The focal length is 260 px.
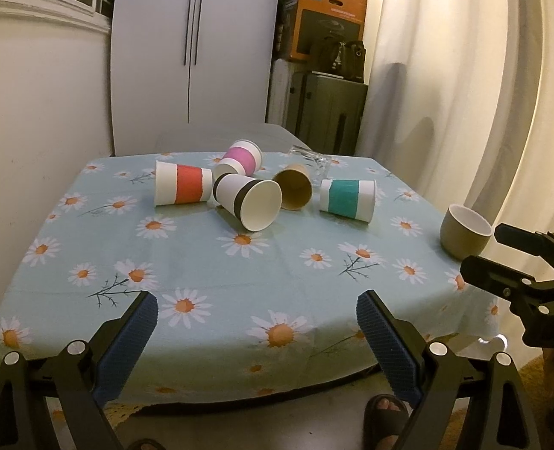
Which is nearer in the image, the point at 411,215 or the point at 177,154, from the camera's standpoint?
the point at 411,215

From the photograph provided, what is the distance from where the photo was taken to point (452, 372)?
0.189ft

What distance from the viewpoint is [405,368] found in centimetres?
6.8

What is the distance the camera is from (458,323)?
0.413 m

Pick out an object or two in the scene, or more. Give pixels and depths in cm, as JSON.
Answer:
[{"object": "teal-banded cup", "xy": [347, 198], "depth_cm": 40.8}, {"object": "pink-banded cup", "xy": [241, 157], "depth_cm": 46.0}, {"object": "tan mug", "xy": [464, 232], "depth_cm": 34.9}, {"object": "plain brown cup", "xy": [294, 191], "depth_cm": 43.6}, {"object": "daisy-print cloth", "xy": [215, 278], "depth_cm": 29.1}, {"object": "black-banded cup", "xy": [249, 206], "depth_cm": 35.0}]

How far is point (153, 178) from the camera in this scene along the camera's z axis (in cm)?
47.2

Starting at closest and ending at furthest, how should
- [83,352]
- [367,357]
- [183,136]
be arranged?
[83,352], [367,357], [183,136]

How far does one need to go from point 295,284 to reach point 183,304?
12.7cm

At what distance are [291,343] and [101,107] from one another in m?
1.578

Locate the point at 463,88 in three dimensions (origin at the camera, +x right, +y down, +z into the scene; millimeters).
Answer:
(723, -511, 718)

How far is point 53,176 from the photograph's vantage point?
0.712 m

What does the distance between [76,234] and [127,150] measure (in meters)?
1.419

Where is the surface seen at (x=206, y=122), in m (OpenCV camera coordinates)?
(-0.436, -0.646, 1.530)

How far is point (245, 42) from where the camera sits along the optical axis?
1.298 metres

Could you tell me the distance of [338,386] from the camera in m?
0.569

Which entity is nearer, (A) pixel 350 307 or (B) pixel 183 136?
(A) pixel 350 307

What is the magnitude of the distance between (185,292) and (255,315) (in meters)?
0.080

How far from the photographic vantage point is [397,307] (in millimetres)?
290
